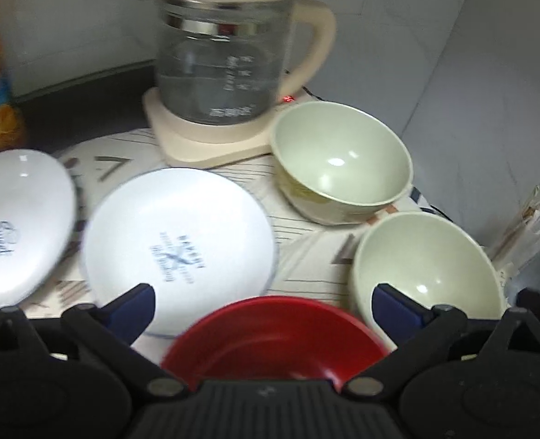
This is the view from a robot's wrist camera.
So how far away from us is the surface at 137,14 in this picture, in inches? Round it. About 15 inches from the camera.
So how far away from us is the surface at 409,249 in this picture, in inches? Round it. About 12 inches from the camera.
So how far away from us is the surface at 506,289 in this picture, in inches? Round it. About 26 inches from the camera.
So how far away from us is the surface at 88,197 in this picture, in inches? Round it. About 13 inches from the camera.
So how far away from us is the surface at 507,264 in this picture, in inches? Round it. About 26 inches from the camera.
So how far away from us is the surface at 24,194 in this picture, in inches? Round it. About 12 inches from the camera.
